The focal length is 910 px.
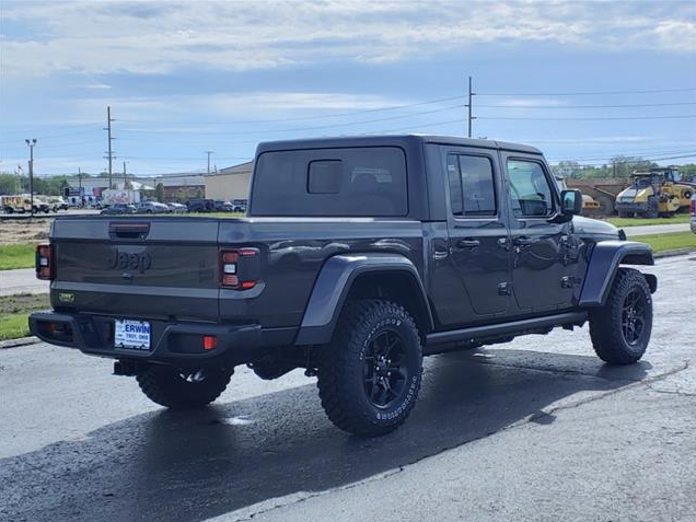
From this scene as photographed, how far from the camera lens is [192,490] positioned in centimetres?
521

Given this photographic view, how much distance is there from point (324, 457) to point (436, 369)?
3.03 metres

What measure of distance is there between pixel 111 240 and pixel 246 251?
1.13 metres

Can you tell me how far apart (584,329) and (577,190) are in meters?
3.17

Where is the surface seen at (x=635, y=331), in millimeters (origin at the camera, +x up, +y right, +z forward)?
(-669, 2745, 8711)

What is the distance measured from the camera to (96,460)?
5984 mm

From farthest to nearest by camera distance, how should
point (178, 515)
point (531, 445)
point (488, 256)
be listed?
1. point (488, 256)
2. point (531, 445)
3. point (178, 515)

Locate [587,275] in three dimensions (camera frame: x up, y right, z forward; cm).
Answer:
(-13, 216, 822)

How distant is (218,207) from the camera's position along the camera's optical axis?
63.4 meters

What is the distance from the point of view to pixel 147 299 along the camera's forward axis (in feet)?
18.6

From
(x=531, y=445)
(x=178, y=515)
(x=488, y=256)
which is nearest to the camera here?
(x=178, y=515)

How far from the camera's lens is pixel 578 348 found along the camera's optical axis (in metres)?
9.44

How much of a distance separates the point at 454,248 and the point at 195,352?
221 centimetres

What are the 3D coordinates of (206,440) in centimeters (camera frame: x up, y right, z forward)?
(-124, -98, 632)

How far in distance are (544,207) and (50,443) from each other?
4.41m

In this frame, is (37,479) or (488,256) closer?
(37,479)

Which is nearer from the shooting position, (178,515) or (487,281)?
(178,515)

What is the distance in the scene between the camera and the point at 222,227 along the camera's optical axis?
5.34m

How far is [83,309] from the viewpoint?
615 cm

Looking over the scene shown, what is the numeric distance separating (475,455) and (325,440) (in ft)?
3.63

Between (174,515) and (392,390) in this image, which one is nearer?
(174,515)

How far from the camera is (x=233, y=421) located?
6827mm

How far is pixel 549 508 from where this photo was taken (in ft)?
15.2
